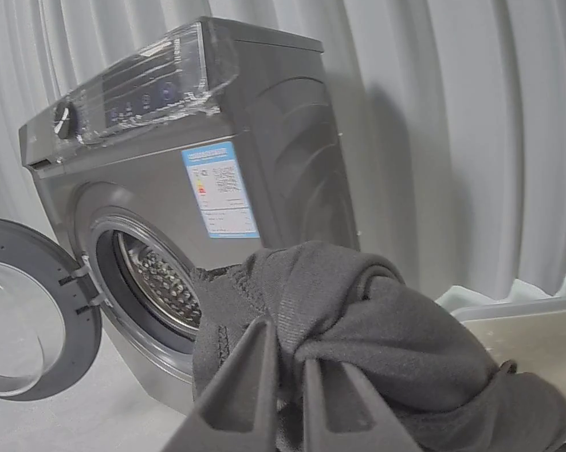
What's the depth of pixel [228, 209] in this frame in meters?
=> 0.330 meters
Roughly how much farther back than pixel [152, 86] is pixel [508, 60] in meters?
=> 0.238 meters
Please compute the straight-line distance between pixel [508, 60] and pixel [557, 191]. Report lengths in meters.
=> 0.379 meters
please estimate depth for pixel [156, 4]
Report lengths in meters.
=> 0.797 meters
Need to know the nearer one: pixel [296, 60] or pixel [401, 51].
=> pixel [296, 60]
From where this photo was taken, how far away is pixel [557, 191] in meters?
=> 0.624 meters
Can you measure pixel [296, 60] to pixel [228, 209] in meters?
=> 0.283 meters
